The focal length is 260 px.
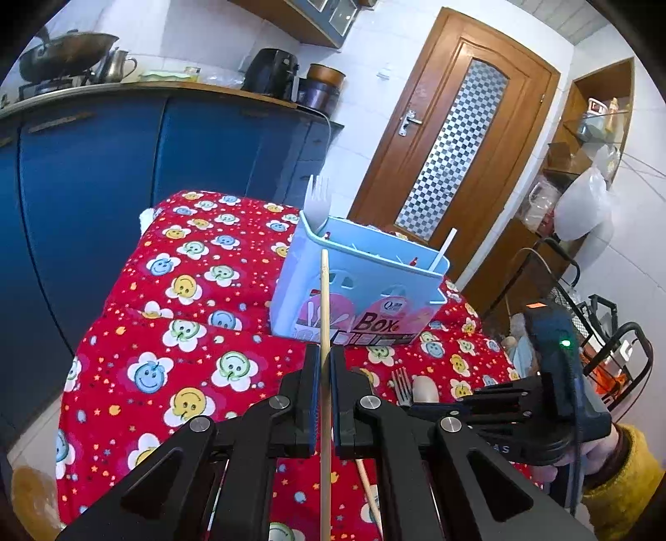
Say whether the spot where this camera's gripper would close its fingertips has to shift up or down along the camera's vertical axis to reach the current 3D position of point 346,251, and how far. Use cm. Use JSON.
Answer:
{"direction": "up", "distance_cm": 6.1}

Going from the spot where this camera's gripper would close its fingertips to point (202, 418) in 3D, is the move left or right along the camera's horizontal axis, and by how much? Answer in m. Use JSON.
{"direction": "left", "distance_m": 0.040}

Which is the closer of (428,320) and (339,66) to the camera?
(428,320)

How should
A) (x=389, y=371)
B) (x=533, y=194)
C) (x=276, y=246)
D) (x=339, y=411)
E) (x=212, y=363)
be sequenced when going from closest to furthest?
(x=339, y=411)
(x=212, y=363)
(x=389, y=371)
(x=276, y=246)
(x=533, y=194)

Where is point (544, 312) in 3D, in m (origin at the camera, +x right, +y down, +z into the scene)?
(0.133, 0.017, 0.116)

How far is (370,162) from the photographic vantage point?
4.853 feet

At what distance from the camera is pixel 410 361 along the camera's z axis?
28.3 centimetres

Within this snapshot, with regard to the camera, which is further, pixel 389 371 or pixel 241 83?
pixel 241 83

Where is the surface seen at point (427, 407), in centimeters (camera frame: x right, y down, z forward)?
(8.8, 10.8, 19.7)

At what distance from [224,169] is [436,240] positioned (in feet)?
4.328

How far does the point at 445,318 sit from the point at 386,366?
0.629 ft

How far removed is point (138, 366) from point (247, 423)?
0.159 metres

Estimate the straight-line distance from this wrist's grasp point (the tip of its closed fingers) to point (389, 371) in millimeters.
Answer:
158

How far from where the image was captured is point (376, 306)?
0.787 ft

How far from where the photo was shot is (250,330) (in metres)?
0.258

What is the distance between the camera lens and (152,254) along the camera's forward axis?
25.3cm

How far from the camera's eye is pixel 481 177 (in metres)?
1.261

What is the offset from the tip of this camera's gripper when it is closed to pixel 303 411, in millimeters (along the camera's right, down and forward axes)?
(-8, 7, -53)

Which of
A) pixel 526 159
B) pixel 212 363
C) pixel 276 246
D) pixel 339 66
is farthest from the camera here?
pixel 339 66

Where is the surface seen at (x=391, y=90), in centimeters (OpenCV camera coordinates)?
(38.7, -118.7, 120.5)

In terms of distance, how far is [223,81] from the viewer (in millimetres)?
755

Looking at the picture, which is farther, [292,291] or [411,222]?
[411,222]

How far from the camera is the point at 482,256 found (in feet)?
4.626

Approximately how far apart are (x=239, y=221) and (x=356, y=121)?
1388 mm

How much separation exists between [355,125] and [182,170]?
119.3cm

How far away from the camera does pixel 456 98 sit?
1.084 m

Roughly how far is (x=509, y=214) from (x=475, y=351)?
1363 mm
